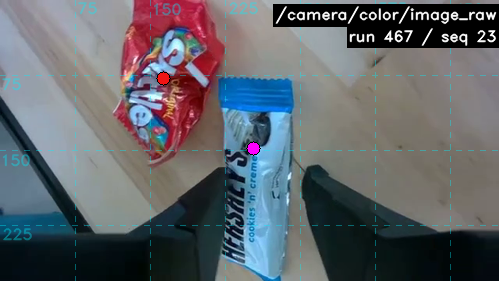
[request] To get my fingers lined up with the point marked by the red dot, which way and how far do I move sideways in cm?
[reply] 4.3 cm to the left
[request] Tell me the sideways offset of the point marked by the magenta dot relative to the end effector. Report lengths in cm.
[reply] 0.8 cm to the left
